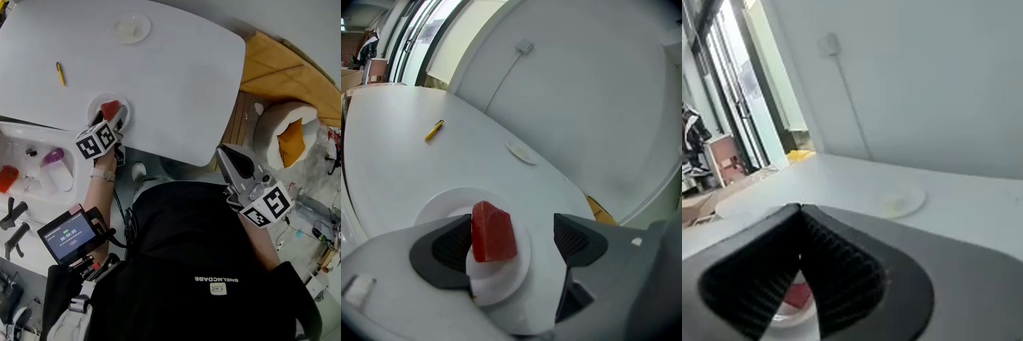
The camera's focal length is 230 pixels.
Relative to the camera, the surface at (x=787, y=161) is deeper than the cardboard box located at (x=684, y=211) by 1243 millimeters.
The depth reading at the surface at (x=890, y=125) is 879 millimeters.
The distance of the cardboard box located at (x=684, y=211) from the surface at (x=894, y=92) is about 860 millimeters.
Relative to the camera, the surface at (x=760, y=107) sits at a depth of 2286 millimeters.
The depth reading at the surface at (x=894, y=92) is 786 millimeters.
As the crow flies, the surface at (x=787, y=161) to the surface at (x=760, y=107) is 821 millimeters.
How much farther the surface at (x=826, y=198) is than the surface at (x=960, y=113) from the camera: 111 millimeters.
